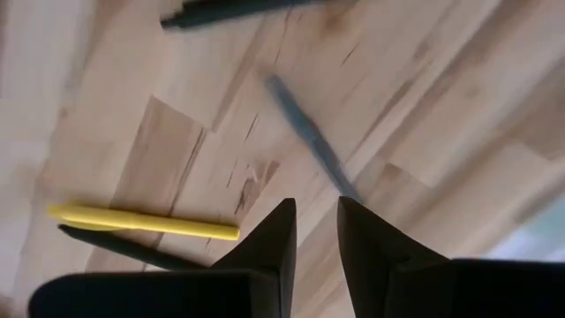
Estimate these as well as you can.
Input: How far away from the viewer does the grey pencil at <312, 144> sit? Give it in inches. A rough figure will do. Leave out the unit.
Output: 7
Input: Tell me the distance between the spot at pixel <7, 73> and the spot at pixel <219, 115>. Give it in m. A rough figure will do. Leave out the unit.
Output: 0.13
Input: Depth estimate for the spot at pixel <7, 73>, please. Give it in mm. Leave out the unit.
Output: 174
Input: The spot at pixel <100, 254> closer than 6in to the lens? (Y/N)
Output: N
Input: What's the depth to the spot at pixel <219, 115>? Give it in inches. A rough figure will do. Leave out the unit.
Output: 7
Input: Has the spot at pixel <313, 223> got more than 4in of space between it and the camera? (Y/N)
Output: Y
